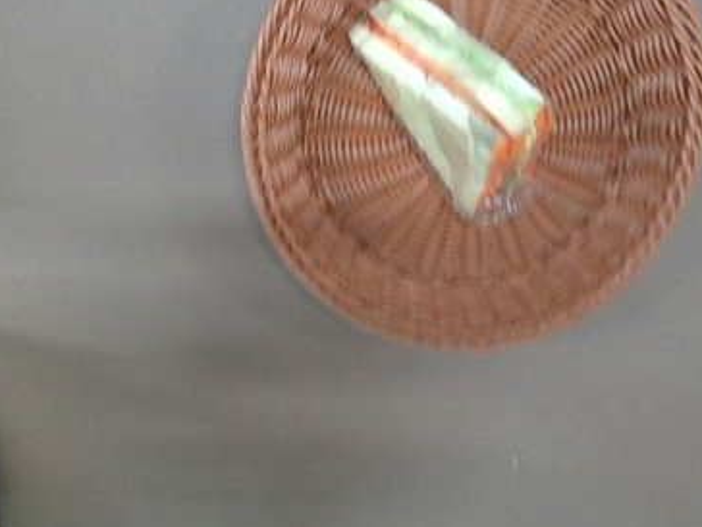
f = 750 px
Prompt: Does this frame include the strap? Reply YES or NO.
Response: NO

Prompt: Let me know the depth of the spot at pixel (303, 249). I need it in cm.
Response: 51.0

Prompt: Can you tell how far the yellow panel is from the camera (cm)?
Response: not in view

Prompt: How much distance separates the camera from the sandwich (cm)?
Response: 43.0

